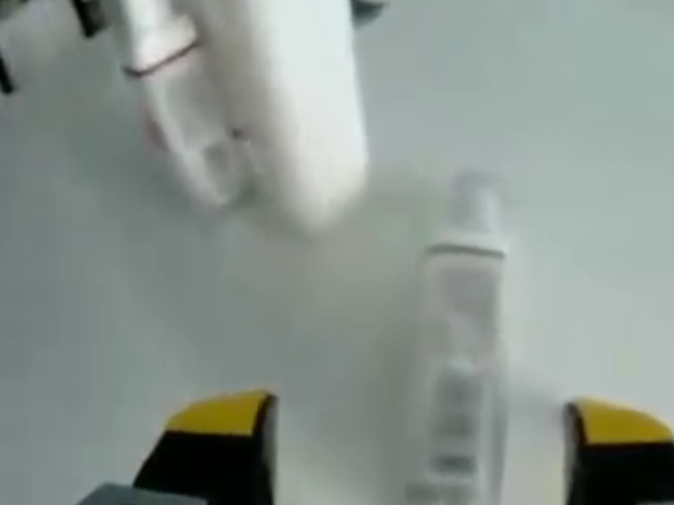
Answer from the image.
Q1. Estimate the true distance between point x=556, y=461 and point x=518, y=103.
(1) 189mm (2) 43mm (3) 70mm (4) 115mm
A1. 1

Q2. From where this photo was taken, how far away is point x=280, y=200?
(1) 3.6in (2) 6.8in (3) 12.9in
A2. 2

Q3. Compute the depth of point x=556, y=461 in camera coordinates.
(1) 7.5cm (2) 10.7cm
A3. 2

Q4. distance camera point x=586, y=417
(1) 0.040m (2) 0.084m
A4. 2

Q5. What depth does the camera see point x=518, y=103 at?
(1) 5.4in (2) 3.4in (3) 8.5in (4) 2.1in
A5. 3

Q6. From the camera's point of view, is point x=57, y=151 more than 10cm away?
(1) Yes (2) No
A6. 1

